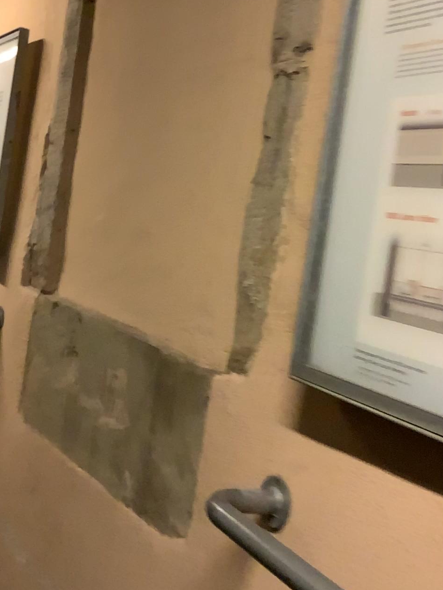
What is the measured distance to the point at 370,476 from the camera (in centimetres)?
119

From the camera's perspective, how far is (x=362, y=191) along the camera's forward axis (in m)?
1.21

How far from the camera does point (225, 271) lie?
1709 mm

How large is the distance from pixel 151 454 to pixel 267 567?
0.77m

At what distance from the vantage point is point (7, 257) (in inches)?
115

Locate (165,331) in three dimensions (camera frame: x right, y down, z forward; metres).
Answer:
(-0.14, 0.09, 1.96)

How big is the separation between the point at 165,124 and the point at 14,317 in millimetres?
1047

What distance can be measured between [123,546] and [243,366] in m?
0.65

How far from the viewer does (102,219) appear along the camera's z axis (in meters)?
2.38

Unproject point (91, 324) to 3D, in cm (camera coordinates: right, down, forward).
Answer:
(-38, 9, 223)

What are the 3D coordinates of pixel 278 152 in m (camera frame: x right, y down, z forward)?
(0.12, -0.30, 1.54)

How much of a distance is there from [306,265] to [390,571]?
51 centimetres

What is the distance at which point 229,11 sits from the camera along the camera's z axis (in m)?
1.82

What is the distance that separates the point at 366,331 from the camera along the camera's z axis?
118cm

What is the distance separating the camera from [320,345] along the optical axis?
1266mm

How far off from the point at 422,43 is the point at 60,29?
1.94 m

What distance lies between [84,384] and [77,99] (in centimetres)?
103

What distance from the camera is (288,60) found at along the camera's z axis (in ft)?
5.01
